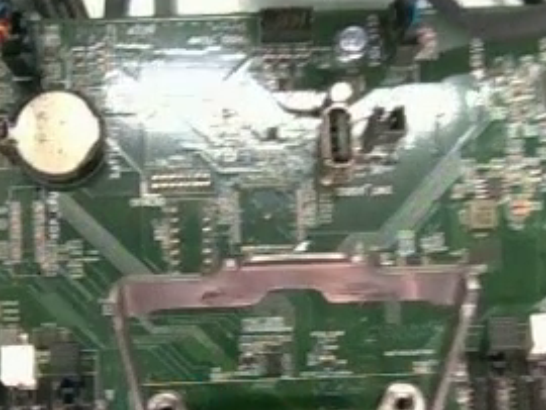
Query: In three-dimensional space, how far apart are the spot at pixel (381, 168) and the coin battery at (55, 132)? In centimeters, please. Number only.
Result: 7.7
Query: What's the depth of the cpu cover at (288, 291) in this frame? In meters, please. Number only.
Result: 0.189
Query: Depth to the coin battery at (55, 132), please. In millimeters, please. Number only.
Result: 189
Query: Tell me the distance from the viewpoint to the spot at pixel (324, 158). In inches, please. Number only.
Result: 7.5
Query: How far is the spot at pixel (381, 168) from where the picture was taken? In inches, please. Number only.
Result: 7.7
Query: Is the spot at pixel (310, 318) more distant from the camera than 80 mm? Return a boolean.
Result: True
